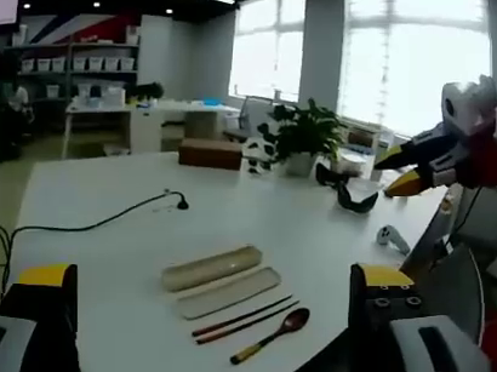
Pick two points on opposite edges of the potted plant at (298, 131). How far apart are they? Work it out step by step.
Actual span ≈ 29.4 cm
Edges: (282, 105), (315, 157)
Span in pixels = √((315 − 282)² + (157 − 105)²) = 62 px
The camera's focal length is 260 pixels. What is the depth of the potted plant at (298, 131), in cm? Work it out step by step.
Depth = focal length × actual span / span in pixels = 260 × 29.4 / 62 = 123.3 cm
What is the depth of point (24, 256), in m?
0.435
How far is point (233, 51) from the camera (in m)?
4.739
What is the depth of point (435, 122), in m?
1.816
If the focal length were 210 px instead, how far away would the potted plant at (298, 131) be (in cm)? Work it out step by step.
Depth = focal length × actual span / span in pixels = 210 × 29.4 / 62 = 99.6 cm
